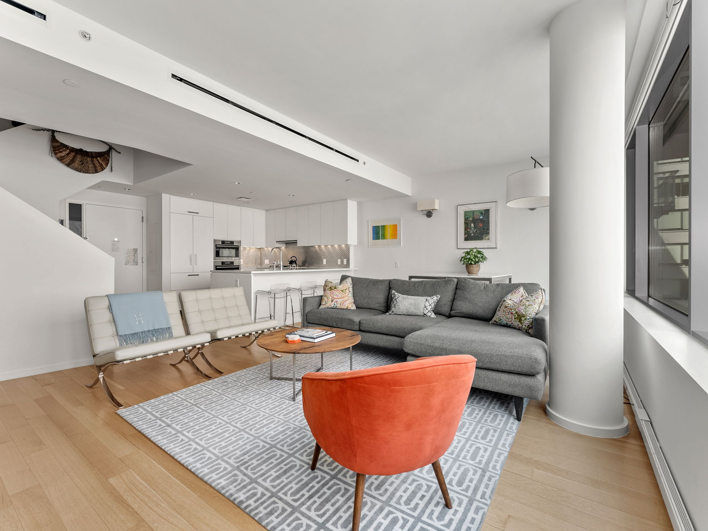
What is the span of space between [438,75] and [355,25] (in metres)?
1.02

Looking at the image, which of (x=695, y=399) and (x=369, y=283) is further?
(x=369, y=283)

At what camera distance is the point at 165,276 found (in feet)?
20.9

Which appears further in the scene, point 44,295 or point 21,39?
point 44,295

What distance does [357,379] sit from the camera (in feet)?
4.12

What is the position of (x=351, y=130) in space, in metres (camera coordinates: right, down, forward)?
(-0.04, -1.76, 4.40)

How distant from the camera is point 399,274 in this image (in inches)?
278

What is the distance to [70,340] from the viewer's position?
3693mm

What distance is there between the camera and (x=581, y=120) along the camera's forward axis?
7.28 feet

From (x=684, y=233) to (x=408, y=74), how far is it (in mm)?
2506

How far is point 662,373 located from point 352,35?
117 inches

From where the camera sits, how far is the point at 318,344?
2905mm

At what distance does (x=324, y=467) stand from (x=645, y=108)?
4152 mm

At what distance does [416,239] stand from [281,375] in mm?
4299

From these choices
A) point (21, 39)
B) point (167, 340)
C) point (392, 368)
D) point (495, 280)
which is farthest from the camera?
point (495, 280)

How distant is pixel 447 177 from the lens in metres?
6.46

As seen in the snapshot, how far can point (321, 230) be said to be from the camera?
760cm

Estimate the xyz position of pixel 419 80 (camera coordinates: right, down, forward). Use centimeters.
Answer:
(62, -177, 324)

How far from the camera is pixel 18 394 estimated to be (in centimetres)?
290

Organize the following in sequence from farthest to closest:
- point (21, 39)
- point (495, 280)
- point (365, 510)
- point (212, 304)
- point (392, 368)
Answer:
point (495, 280) → point (212, 304) → point (21, 39) → point (365, 510) → point (392, 368)

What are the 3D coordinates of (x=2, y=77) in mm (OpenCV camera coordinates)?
(-2601, -1392, 2465)

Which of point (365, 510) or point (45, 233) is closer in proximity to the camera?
point (365, 510)

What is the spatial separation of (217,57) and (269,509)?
3.26m
